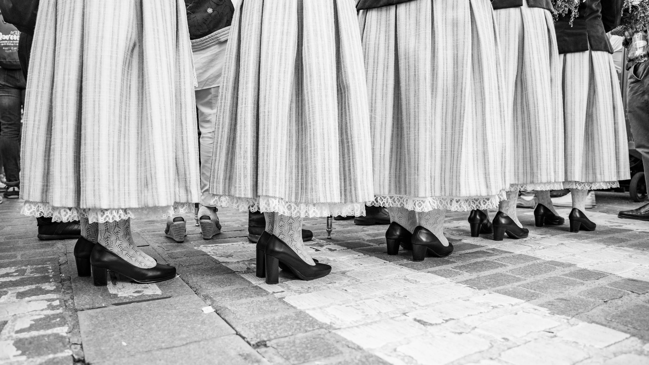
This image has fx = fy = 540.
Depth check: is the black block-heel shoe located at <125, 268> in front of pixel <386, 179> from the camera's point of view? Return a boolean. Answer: True
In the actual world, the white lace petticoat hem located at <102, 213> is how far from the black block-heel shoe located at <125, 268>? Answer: Approximately 17.8 centimeters.
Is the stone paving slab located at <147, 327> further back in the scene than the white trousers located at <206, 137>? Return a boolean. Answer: False
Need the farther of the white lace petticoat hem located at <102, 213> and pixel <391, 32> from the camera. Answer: Pixel <391, 32>.
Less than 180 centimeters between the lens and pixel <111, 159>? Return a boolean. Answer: True
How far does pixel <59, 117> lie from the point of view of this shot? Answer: Approximately 144.1 centimeters.
